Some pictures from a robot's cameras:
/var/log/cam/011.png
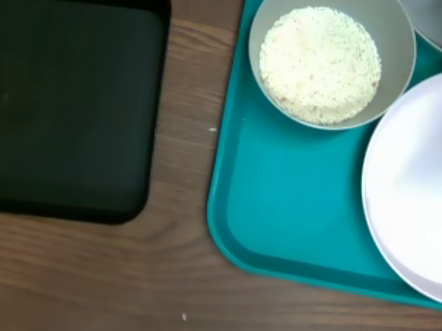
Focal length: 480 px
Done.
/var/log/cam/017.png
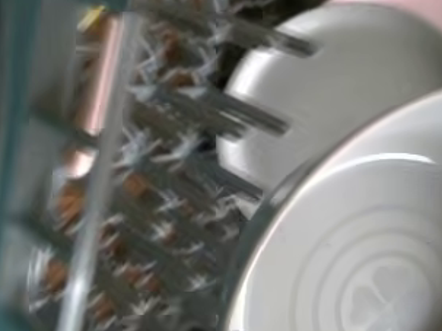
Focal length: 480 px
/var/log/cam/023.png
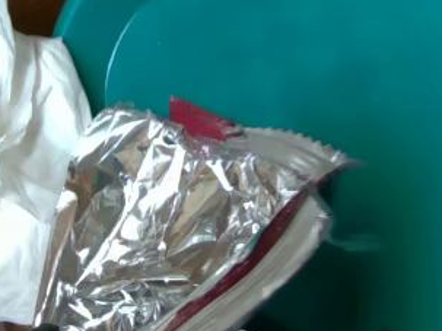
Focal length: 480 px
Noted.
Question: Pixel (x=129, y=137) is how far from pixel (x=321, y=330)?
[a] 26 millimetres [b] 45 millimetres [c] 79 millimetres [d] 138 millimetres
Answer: [c] 79 millimetres

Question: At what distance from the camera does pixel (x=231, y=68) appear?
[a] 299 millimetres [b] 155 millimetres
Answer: [b] 155 millimetres

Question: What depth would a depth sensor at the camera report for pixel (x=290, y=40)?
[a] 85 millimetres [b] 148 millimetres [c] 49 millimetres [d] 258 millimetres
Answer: [b] 148 millimetres

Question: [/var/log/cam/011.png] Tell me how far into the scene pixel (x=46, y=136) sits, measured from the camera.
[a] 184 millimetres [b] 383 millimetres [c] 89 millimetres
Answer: [b] 383 millimetres

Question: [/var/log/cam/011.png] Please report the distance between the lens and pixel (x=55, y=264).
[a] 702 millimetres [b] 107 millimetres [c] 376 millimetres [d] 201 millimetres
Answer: [c] 376 millimetres

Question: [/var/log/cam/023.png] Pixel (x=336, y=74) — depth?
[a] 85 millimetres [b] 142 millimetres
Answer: [b] 142 millimetres

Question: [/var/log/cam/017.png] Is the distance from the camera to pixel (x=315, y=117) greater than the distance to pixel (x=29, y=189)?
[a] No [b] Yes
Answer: [b] Yes

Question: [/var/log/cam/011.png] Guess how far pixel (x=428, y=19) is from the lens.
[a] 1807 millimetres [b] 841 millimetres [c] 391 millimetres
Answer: [c] 391 millimetres

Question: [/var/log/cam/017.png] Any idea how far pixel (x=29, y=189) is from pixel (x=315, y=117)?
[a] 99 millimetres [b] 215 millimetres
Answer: [b] 215 millimetres

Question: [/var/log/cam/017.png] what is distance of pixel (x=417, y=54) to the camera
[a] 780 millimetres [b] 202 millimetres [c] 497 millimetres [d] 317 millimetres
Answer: [d] 317 millimetres

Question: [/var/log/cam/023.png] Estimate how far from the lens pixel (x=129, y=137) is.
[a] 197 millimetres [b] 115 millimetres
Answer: [b] 115 millimetres

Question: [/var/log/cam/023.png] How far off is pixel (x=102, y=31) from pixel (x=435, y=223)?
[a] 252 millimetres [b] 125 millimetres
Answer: [b] 125 millimetres

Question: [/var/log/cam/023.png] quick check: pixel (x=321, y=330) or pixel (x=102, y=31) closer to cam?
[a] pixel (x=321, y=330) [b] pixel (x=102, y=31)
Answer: [a] pixel (x=321, y=330)

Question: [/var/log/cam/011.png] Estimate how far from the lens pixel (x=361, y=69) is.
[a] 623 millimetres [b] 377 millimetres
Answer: [b] 377 millimetres

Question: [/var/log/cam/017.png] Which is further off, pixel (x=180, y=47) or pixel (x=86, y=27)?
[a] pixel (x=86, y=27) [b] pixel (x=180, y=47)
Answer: [b] pixel (x=180, y=47)

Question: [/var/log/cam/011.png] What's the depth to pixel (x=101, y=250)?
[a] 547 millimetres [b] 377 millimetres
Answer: [b] 377 millimetres

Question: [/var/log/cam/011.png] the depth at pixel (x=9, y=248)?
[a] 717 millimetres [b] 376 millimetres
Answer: [b] 376 millimetres

